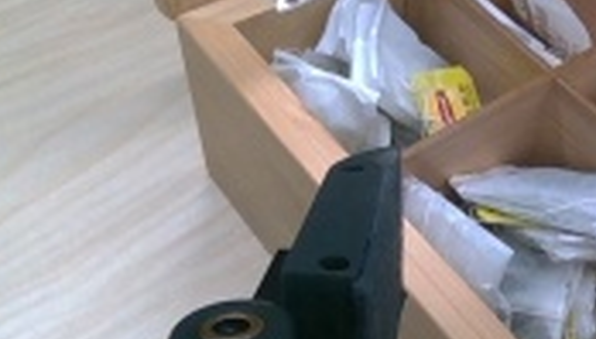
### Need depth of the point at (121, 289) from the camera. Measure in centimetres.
Maybe 25.9 centimetres.

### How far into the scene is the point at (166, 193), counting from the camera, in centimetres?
Depth: 28.3 centimetres.

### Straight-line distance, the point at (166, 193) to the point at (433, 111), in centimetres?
~11.1 centimetres

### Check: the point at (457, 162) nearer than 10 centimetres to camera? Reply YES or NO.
NO

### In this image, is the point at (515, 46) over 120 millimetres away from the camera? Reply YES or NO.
YES

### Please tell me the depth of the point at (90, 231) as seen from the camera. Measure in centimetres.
Somewhere near 27.5 centimetres.

